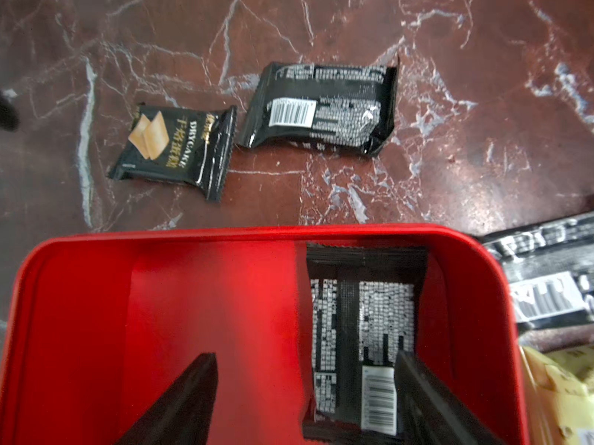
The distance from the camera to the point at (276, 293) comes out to 141 millimeters.
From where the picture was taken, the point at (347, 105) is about 131 millimeters away.
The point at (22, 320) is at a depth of 112 millimeters.
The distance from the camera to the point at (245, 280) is 146 millimeters.
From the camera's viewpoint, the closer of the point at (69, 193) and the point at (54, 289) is the point at (54, 289).
